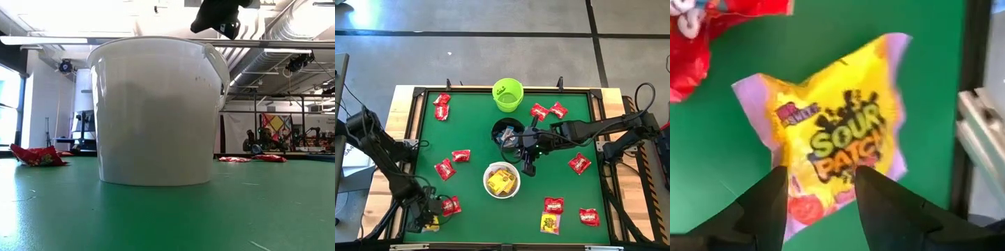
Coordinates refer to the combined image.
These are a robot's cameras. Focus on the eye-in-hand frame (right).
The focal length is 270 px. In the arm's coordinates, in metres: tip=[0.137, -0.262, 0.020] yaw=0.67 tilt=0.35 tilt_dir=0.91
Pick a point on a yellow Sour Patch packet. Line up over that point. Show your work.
Yellow Sour Patch packet: at (840, 138)
Going straight down, the gripper lands at: (820, 175)
Error right in the picture: about 0.007 m
Error up in the picture: about 0.016 m
Picture right, in the arm's axes = (cos(yaw), sin(yaw)) = (cos(0.67), sin(0.67)) = (0.784, 0.621)
Picture up, in the arm's axes = (-sin(yaw), cos(yaw)) = (-0.621, 0.784)
Move = error right * picture right + error up * picture up = 0.007 * (0.784, 0.621) + 0.016 * (-0.621, 0.784) = (-0.004, 0.017) m
New position = tip + move = (0.137, -0.262) + (-0.004, 0.017) = (0.133, -0.245) m
Length of the move = sqrt((-0.004)^2 + 0.017^2) = 0.017 m
Lined up before the move (within 0.02 m)? 0.017 < 0.02, so yes
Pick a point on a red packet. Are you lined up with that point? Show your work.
Red packet: at (672, 29)
Going straight down, the gripper lands at: (820, 175)
Error right in the picture: about -0.051 m
Error up in the picture: about 0.057 m
Picture right, in the arm's axes = (cos(yaw), sin(yaw)) = (cos(0.67), sin(0.67)) = (0.784, 0.621)
Picture up, in the arm's axes = (-sin(yaw), cos(yaw)) = (-0.621, 0.784)
Move = error right * picture right + error up * picture up = -0.051 * (0.784, 0.621) + 0.057 * (-0.621, 0.784) = (-0.075, 0.013) m
New position = tip + move = (0.137, -0.262) + (-0.075, 0.013) = (0.062, -0.249) m
Length of the move = sqrt((-0.075)^2 + 0.013^2) = 0.076 m
Lined up (within 0.02 m)? 0.076 >= 0.02, so no
